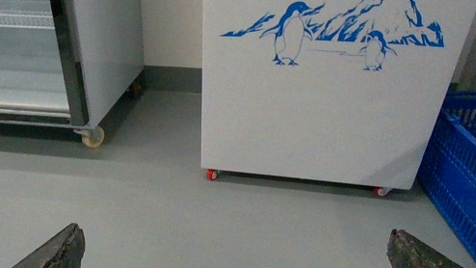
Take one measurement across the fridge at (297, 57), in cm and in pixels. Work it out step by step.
Real size ≈ 49.1 cm
Endpoints: (203, 56), (458, 59)
Size in pixels = √((458 - 203)² + (59 - 56)²) = 255 px
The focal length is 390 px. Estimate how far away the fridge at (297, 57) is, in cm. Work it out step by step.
Depth = focal length × real size / size in pixels = 390 × 49.1 / 255 = 75.1 cm
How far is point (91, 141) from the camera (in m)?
1.092
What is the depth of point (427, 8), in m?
0.687
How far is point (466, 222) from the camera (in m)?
0.786
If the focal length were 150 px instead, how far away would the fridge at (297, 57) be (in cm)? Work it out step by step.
Depth = focal length × real size / size in pixels = 150 × 49.1 / 255 = 28.9 cm
